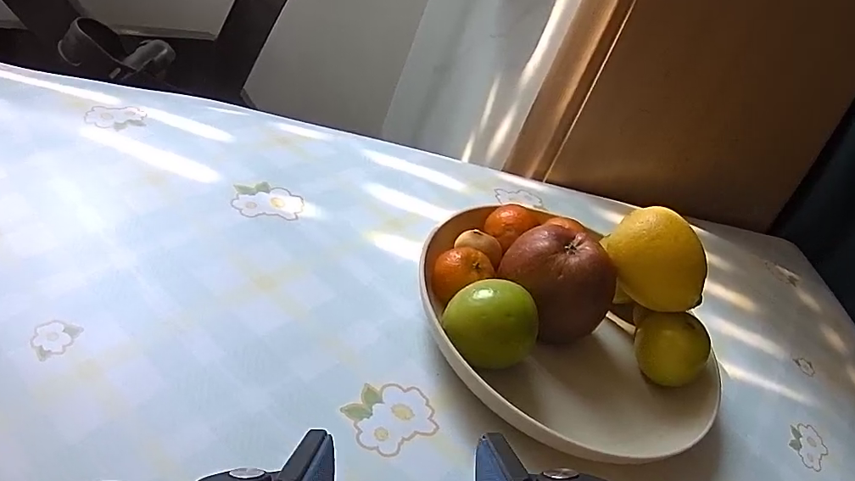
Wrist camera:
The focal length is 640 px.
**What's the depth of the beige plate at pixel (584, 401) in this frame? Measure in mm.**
From the viewpoint of this photo, the beige plate at pixel (584, 401) is 336 mm away.

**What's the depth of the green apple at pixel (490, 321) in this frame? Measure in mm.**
From the viewpoint of this photo, the green apple at pixel (490, 321) is 306 mm away.

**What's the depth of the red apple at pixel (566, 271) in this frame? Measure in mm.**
From the viewpoint of this photo, the red apple at pixel (566, 271) is 330 mm away.

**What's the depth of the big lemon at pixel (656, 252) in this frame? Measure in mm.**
From the viewpoint of this photo, the big lemon at pixel (656, 252) is 334 mm away.

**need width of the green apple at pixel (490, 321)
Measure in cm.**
The span of the green apple at pixel (490, 321) from edge to edge is 5 cm.

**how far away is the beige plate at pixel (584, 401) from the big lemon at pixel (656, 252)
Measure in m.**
The 3D distance between the big lemon at pixel (656, 252) and the beige plate at pixel (584, 401) comes to 0.09 m.

